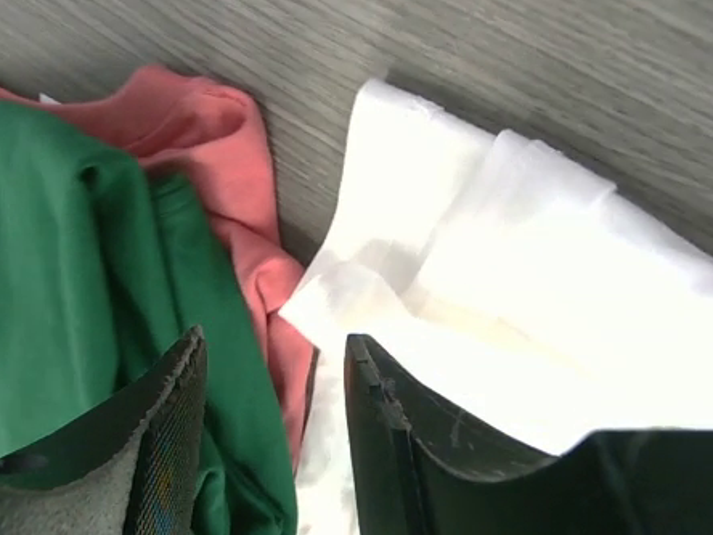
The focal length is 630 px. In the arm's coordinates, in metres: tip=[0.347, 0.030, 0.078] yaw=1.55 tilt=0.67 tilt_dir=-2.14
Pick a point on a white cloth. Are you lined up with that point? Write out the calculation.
White cloth: at (525, 293)
Going straight down, the gripper lands at: (387, 246)
Offset right in the picture ≈ 0.043 m
Offset up in the picture ≈ 0.003 m
Picture right, in the arm's axes = (cos(yaw), sin(yaw)) = (cos(1.55), sin(1.55)) = (0.021, 1.000)
Picture up, in the arm's axes = (-sin(yaw), cos(yaw)) = (-1.000, 0.021)
Move = offset right × picture right + offset up × picture up = 0.043 × (0.021, 1.000) + 0.003 × (-1.000, 0.021) = (-0.002, 0.043) m
Target = tip + move = (0.347, 0.030) + (-0.002, 0.043) = (0.345, 0.073) m
Length of the move = √((-0.002)² + 0.043²) = 0.043 m
Lined up (within 0.02 m)? 0.043 ≥ 0.02, so no
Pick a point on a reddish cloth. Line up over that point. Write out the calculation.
Reddish cloth: at (193, 127)
Going straight down, the gripper lands at: (387, 246)
Offset right in the picture ≈ -0.076 m
Offset up in the picture ≈ 0.021 m
Picture right, in the arm's axes = (cos(yaw), sin(yaw)) = (cos(1.55), sin(1.55)) = (0.021, 1.000)
Picture up, in the arm's axes = (-sin(yaw), cos(yaw)) = (-1.000, 0.021)
Move = offset right × picture right + offset up × picture up = -0.076 × (0.021, 1.000) + 0.021 × (-1.000, 0.021) = (-0.023, -0.076) m
Target = tip + move = (0.347, 0.030) + (-0.023, -0.076) = (0.324, -0.046) m
Length of the move = √((-0.023)² + (-0.076)²) = 0.079 m
Already lined up (within 0.02 m)? 0.079 ≥ 0.02, so no
